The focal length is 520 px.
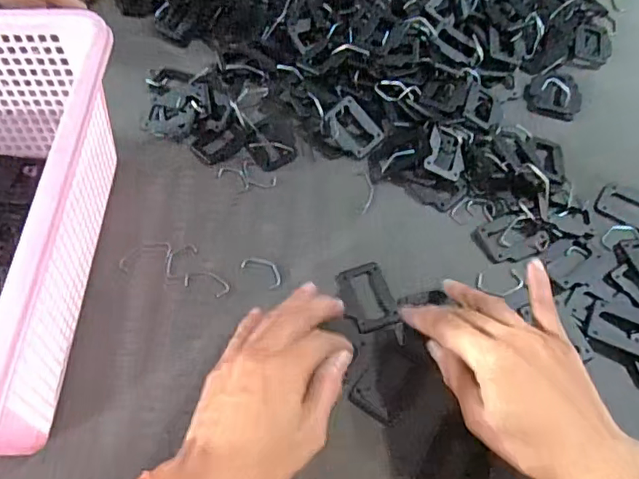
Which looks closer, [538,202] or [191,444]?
[191,444]

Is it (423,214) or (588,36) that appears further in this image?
(588,36)

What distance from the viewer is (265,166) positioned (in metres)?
0.461

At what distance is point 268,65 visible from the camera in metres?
0.514

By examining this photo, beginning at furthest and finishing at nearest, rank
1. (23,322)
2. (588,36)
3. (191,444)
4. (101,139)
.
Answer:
(588,36)
(101,139)
(191,444)
(23,322)

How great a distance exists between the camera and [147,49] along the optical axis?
0.546 metres

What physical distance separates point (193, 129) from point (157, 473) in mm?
300

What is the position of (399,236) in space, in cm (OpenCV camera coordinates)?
(6.5, -0.2, 42.4)

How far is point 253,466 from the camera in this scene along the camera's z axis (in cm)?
27.1

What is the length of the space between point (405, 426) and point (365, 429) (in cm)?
2.6

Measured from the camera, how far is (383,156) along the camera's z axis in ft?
1.506

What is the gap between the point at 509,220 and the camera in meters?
0.427

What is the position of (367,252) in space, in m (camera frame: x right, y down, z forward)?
(0.038, 0.010, 0.417)

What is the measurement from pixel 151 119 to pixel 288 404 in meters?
0.315

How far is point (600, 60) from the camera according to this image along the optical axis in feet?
1.699

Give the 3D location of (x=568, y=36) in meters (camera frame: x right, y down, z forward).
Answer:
(0.252, -0.205, 0.529)

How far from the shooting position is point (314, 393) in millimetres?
305

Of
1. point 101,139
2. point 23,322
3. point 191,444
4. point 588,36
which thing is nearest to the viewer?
point 23,322

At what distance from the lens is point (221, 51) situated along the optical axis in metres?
0.526

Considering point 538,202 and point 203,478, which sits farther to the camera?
point 538,202

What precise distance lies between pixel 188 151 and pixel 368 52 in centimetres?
19.1

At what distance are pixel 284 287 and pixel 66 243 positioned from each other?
0.509 ft

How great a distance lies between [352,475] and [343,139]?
0.271 m
